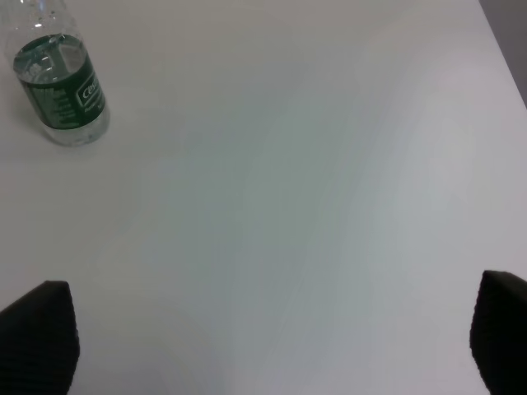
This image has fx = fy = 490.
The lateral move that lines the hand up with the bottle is 164 mm to the left.
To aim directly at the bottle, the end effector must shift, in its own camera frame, up.
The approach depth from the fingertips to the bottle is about 288 mm.
